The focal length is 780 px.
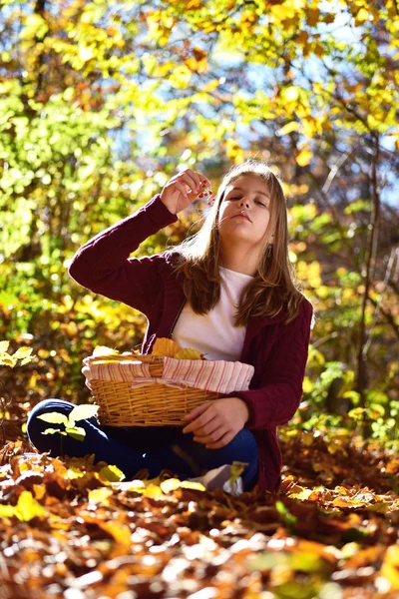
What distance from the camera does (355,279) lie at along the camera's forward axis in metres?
6.68

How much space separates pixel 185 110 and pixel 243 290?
8.81ft

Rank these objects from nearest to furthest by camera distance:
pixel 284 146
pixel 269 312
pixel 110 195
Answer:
pixel 269 312 < pixel 110 195 < pixel 284 146

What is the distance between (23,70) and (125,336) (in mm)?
3408

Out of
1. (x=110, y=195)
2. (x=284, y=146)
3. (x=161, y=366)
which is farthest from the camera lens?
(x=284, y=146)

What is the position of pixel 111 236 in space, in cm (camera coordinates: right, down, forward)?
(-31, -22, 276)

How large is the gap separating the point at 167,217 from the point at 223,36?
2.40 meters

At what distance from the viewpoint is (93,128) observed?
4906 mm

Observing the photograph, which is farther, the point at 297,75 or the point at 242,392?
the point at 297,75

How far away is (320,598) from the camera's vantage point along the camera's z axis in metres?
1.21

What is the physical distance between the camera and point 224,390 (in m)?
2.41

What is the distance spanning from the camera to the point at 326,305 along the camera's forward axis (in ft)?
23.2

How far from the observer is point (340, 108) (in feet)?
15.3

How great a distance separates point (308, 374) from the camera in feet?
29.4

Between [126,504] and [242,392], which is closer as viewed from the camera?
[126,504]

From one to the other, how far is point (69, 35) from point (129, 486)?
10.8 ft

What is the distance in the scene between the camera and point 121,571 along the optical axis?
1.34 m

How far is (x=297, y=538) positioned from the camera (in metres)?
1.65

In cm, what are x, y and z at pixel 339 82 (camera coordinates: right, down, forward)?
(138, -213, 770)

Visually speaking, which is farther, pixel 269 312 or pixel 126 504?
pixel 269 312

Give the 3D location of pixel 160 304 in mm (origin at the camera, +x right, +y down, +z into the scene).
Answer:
(-146, 20, 2910)

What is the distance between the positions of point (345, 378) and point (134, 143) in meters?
2.12

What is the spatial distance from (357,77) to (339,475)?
599 centimetres
